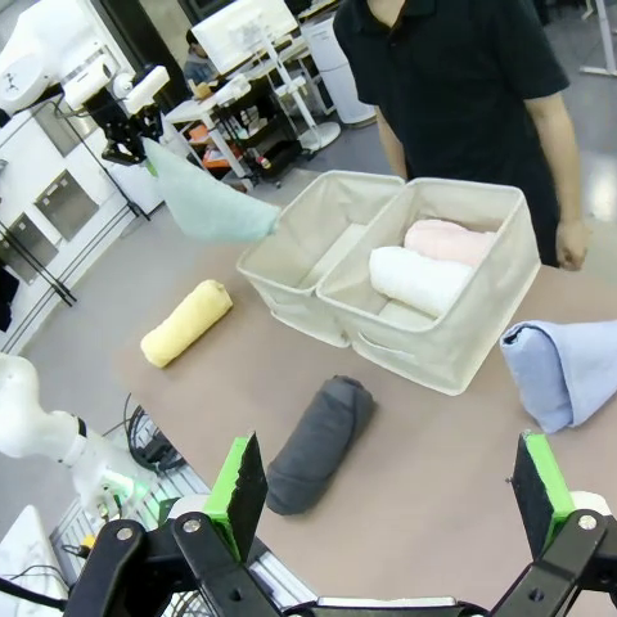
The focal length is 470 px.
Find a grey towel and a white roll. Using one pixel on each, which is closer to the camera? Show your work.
Grey towel: at (337, 414), depth ≈ 61.7 cm
White roll: at (409, 277), depth ≈ 68.1 cm
Comparison: 61.7 < 68.1
Answer: grey towel
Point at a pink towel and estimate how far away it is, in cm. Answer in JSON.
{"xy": [435, 238], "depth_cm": 74.9}
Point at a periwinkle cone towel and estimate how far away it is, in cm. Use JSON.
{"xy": [568, 366], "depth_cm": 46.9}
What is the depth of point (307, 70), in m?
3.268
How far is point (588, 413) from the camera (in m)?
0.521
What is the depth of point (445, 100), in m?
0.747
